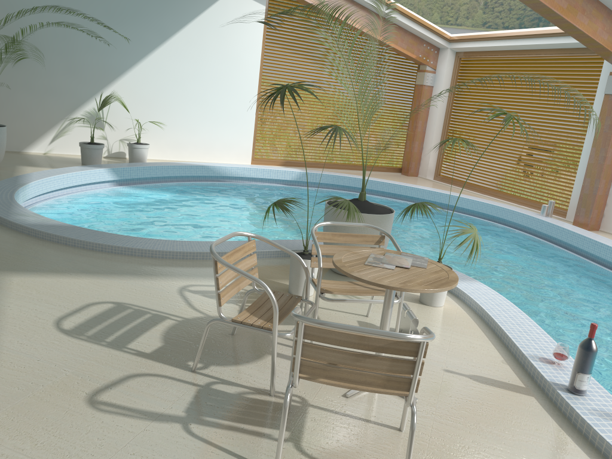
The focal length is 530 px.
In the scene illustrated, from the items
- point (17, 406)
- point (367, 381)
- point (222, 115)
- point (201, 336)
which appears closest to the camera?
point (367, 381)

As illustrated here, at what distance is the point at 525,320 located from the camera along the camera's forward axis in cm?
420

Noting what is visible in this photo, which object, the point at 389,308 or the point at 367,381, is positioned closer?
the point at 367,381

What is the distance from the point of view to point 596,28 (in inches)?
300

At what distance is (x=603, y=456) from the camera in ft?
8.81

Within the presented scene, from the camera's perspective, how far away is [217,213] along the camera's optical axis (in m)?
7.98

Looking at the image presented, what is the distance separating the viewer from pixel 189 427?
252 centimetres

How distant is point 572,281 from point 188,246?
476cm

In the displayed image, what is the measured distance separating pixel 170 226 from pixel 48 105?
4.52 m

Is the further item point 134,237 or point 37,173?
point 37,173

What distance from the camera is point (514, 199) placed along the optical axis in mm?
10757

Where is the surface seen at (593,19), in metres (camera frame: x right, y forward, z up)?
(4.09, 7.54, 2.99)

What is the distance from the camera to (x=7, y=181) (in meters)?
6.83

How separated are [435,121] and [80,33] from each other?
7826 millimetres

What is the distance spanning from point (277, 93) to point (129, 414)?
2362mm

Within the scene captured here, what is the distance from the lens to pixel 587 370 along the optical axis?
3.06 metres

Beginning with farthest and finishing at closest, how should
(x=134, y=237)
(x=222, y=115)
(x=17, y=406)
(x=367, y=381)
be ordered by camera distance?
(x=222, y=115) > (x=134, y=237) > (x=17, y=406) > (x=367, y=381)

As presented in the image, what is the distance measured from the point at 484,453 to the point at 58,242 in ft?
13.3

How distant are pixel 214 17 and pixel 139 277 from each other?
25.0ft

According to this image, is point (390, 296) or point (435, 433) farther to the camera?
point (390, 296)

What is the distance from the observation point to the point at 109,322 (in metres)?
3.48

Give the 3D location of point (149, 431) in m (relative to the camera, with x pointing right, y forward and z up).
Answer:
(-0.73, 2.45, -0.93)

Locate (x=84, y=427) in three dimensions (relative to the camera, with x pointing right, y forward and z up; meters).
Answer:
(-1.01, 2.43, -0.90)
